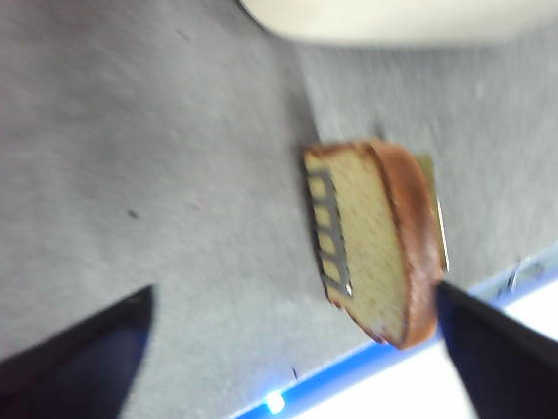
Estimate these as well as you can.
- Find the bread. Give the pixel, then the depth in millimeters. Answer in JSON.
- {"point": [373, 241], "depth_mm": 238}
